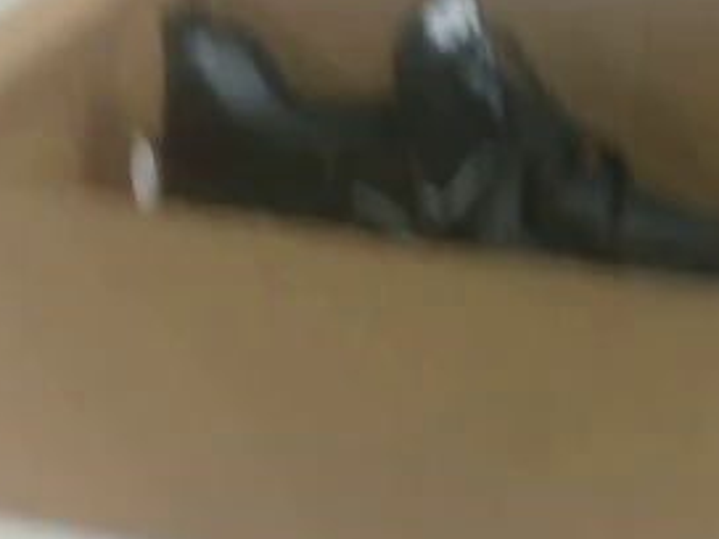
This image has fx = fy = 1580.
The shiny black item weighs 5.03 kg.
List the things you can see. A brown cardboard-like box, a shiny black item
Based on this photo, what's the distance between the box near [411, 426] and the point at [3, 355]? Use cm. 12.3 centimetres.
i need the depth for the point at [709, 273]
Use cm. 50.0 centimetres.
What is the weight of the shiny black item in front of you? 5.03 kg
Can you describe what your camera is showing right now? A blurry close view of a brown surface that looks like the side of a cardboard box, with something dark and shiny behind its edge.
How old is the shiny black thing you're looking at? I can't tell its age from the image.
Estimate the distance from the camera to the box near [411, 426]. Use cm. 41.9 centimetres.
